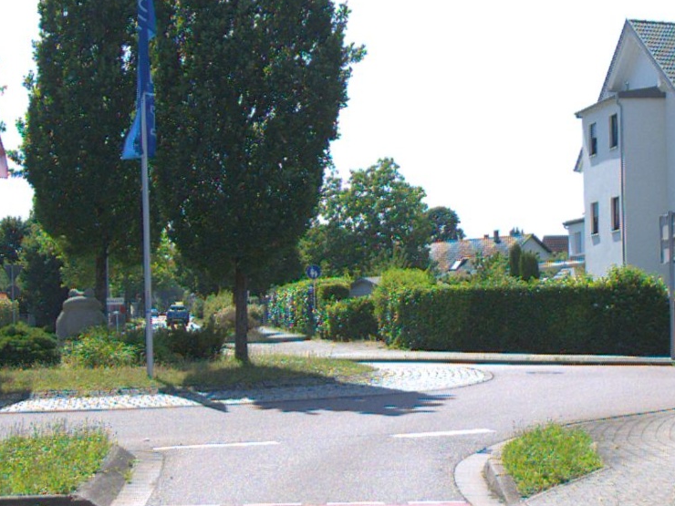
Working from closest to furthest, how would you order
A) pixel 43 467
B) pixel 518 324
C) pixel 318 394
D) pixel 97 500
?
pixel 97 500
pixel 43 467
pixel 318 394
pixel 518 324

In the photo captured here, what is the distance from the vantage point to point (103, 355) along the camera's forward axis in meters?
28.4

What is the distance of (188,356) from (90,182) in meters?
5.80

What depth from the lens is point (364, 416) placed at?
2075 centimetres

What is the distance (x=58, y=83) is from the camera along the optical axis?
34674 mm

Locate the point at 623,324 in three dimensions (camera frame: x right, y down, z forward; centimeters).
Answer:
(846, 201, 4352)

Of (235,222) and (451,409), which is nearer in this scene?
(451,409)

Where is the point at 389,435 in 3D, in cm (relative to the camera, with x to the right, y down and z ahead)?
(65, 218, 1836)

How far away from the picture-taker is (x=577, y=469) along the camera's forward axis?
13.5m

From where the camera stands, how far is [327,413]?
21.2 meters

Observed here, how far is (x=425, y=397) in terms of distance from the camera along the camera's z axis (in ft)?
77.4

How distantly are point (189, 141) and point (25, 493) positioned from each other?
15.6 meters

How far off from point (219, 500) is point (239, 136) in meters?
15.3

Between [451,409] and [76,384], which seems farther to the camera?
[76,384]

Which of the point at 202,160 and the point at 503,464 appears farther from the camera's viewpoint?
the point at 202,160

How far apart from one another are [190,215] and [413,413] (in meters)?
8.68

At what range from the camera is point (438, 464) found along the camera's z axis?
15514 mm

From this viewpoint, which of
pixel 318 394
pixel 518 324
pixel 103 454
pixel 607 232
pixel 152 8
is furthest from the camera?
pixel 607 232

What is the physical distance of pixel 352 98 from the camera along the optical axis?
28425 millimetres

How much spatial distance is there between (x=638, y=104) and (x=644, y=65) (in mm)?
2457

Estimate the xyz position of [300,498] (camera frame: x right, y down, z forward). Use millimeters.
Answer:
(-319, 2041, 12748)

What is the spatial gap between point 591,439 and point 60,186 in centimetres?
2029

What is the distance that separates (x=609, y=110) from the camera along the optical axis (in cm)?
5299
